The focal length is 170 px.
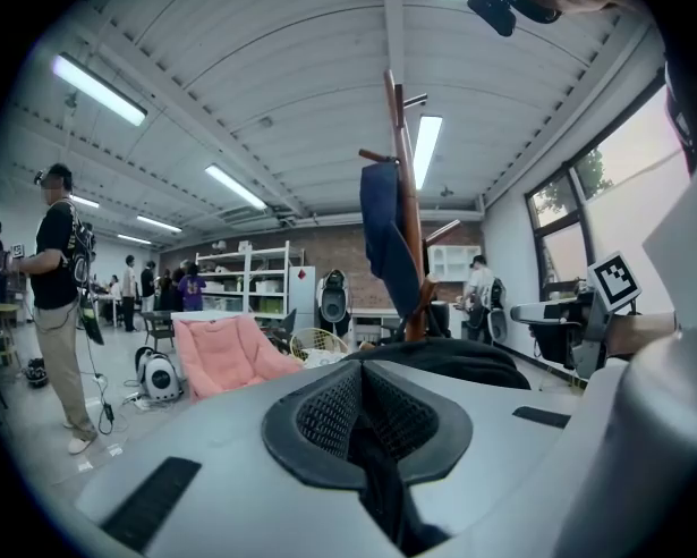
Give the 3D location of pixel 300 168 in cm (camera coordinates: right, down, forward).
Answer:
(-73.0, -166.1, 228.3)

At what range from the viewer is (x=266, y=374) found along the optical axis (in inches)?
40.79

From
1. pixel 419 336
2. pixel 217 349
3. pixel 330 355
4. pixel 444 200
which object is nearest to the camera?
pixel 419 336

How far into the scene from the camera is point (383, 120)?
57.02 inches

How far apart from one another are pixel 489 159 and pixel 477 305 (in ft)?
7.09

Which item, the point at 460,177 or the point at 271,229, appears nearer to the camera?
the point at 460,177

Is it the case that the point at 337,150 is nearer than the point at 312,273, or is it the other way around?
the point at 337,150

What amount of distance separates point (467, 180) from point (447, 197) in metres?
0.59

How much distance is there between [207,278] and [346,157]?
407.1 cm

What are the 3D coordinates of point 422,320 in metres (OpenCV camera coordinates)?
(0.119, 0.068, 0.261)

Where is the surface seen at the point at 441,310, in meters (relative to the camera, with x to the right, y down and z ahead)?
(0.156, 0.053, 0.264)

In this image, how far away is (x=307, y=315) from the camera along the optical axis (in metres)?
2.91

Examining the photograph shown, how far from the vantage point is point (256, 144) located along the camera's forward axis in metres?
1.72

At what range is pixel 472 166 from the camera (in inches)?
75.61

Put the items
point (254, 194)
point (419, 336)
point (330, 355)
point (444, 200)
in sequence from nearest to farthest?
point (419, 336) < point (330, 355) < point (254, 194) < point (444, 200)

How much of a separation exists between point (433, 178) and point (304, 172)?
6.778 feet

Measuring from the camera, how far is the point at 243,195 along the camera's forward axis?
2266 millimetres

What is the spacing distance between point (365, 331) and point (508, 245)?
9.818 feet

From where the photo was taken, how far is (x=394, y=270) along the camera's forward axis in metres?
0.24

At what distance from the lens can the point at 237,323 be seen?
1210 mm

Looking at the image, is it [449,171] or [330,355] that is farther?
[449,171]

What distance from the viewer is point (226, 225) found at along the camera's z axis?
3.50m

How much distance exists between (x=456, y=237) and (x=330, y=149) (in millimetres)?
2752
